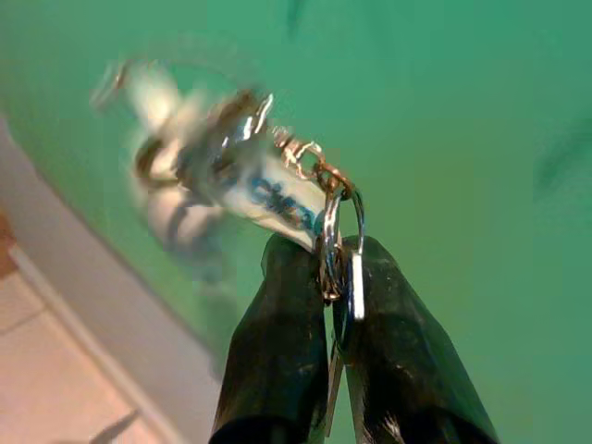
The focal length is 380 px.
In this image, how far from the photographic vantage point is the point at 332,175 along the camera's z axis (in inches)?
3.27

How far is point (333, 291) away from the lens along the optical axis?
0.247ft

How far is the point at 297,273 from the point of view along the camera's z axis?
73 mm

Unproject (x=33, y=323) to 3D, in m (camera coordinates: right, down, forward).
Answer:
(-0.575, 0.236, 0.816)

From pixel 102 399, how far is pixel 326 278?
849 mm

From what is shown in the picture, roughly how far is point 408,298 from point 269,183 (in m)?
0.037

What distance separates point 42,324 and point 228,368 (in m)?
0.955

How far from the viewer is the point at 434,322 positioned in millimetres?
65

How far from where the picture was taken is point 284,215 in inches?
3.20

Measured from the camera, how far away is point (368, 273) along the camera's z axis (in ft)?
0.237

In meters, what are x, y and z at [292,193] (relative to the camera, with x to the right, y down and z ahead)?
(0.000, -0.005, 0.081)

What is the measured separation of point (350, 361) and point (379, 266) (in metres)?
0.019

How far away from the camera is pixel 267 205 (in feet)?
0.268

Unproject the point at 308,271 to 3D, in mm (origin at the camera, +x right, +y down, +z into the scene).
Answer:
(3, 11, 74)

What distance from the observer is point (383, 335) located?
0.064 meters

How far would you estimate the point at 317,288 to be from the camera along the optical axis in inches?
2.84

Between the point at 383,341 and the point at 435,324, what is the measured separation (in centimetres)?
1.0
